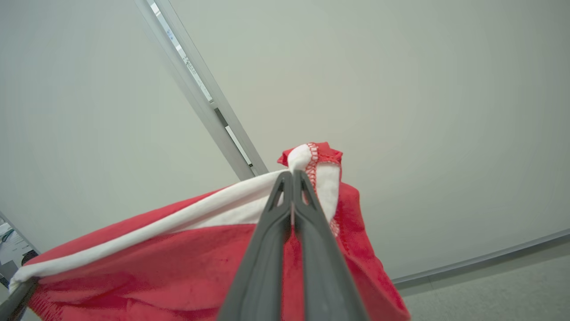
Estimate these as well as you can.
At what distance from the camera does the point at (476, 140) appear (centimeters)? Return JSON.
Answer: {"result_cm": 47.7}
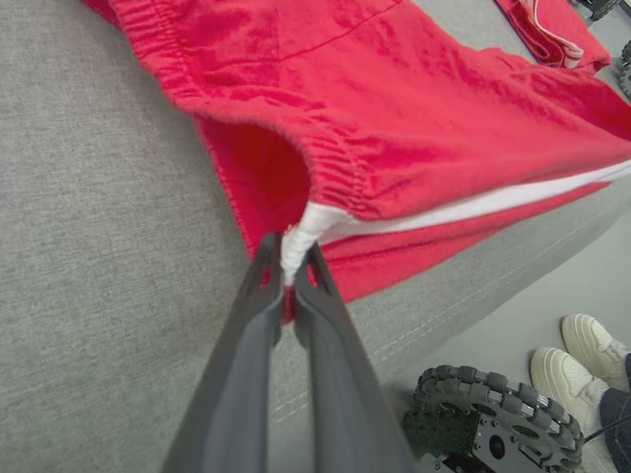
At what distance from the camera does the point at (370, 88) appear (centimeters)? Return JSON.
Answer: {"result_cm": 21.2}
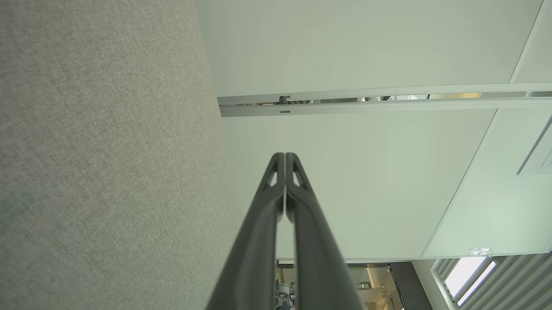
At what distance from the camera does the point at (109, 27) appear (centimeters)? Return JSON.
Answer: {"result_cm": 16.3}
